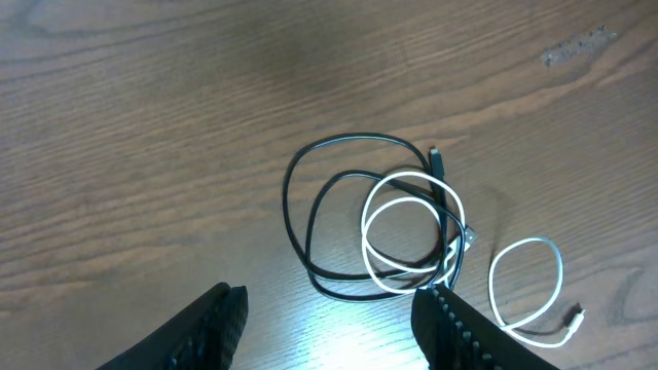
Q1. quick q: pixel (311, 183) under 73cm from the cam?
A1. yes

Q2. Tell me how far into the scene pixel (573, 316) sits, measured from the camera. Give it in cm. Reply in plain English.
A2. From the viewpoint of this photo, pixel (573, 316) is 31.6cm away.

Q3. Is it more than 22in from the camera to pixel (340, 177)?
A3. no

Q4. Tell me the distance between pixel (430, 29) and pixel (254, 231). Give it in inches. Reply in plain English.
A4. A straight line from pixel (430, 29) to pixel (254, 231) would be 10.1in long.

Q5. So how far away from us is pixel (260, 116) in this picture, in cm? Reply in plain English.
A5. Pixel (260, 116) is at a depth of 31.2cm.

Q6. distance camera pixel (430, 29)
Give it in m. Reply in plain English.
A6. Relative to the camera, pixel (430, 29) sits at a depth of 0.322m.

